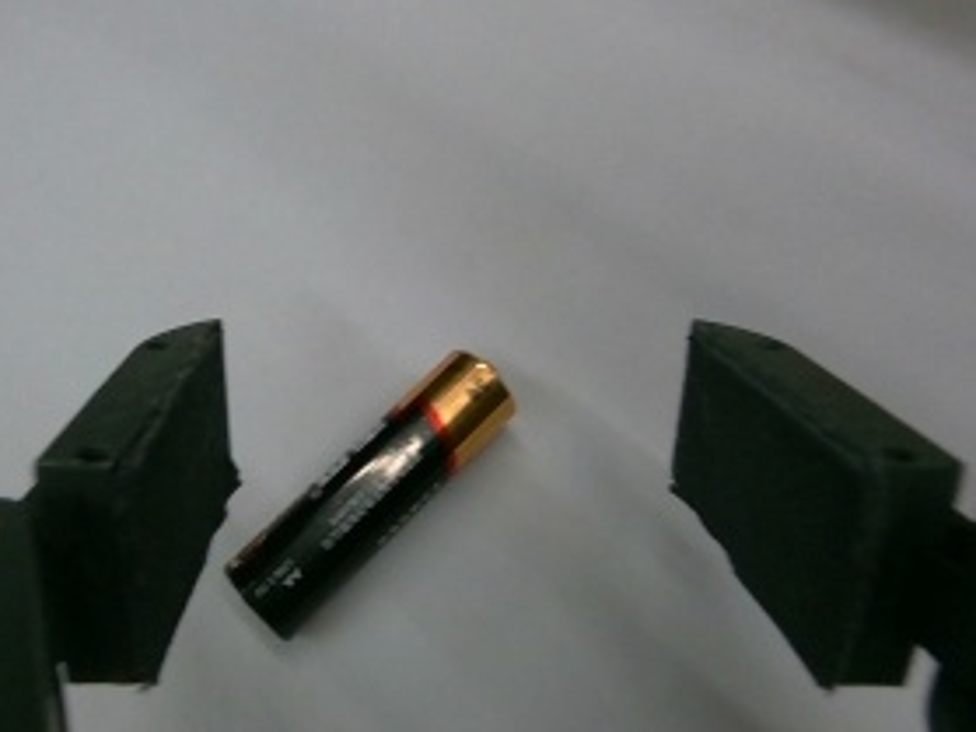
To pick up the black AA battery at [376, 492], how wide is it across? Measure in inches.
0.5 inches
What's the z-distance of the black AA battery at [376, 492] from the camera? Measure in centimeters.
10.9 centimeters
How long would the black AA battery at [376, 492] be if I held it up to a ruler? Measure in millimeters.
49 millimeters
